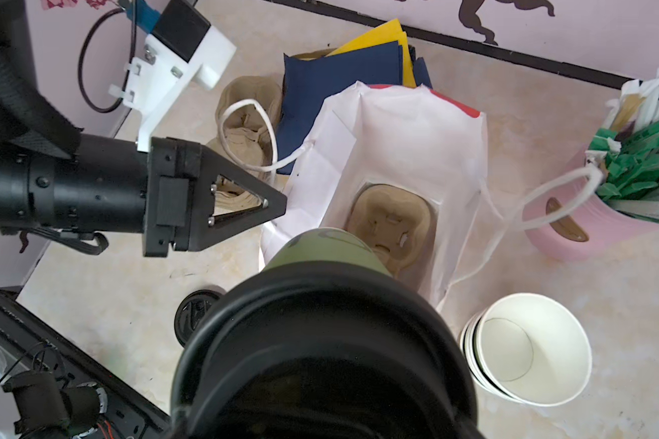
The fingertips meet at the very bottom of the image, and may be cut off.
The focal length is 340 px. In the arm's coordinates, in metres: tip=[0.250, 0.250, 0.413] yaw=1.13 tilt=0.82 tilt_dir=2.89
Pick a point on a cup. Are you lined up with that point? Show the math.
Cup: pixel (528, 346)
Going straight down, the gripper lands at: (315, 428)
Gap right in the image ≈ 0.172 m
Gap up in the image ≈ 0.028 m
Image right, in the arm's axes = (cos(yaw), sin(yaw)) = (cos(1.13), sin(1.13)) = (0.427, 0.904)
Image up, in the arm's axes = (-sin(yaw), cos(yaw)) = (-0.904, 0.427)
Move = gap right × image right + gap up × image up = 0.172 × (0.427, 0.904) + 0.028 × (-0.904, 0.427) = (0.048, 0.167) m
New position = tip + move = (0.250, 0.250) + (0.048, 0.167) = (0.298, 0.417) m
Distance to move = √(0.048² + 0.167²) = 0.174 m
Lined up (within 0.02 m)? 0.174 ≥ 0.02, so no
